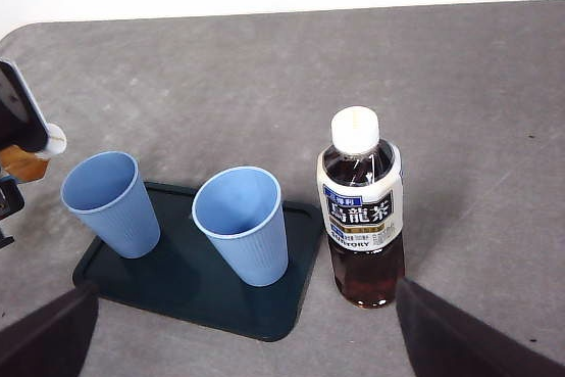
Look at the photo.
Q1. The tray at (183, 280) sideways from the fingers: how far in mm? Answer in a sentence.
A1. To line the gripper up with the tray, it needs to move 69 mm left.

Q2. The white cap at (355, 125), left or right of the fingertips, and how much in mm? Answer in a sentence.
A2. Measured sideways from the fingers, the position of the white cap at (355, 125) is 71 mm right.

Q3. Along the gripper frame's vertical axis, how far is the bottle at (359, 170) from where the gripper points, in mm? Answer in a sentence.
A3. The up/down offset of the bottle at (359, 170) from the tool axis, in the gripper frame, is 33 mm down.

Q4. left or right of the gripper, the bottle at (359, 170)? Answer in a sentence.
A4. Relative to the end effector, the bottle at (359, 170) falls on the right.

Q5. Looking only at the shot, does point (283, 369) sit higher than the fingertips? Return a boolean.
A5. False.

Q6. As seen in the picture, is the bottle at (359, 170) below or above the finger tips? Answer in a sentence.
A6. The bottle at (359, 170) appears above the finger tips in the picture.

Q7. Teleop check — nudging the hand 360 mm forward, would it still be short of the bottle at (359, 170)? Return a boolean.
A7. false

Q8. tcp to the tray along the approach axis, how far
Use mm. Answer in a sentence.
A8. Only counting the approach direction, the tray is forward of the fingertip plane by 322 mm.

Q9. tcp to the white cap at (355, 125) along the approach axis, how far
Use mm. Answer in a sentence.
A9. Looking down the gripper's axis, the fingertips are behind the white cap at (355, 125) by 193 mm.

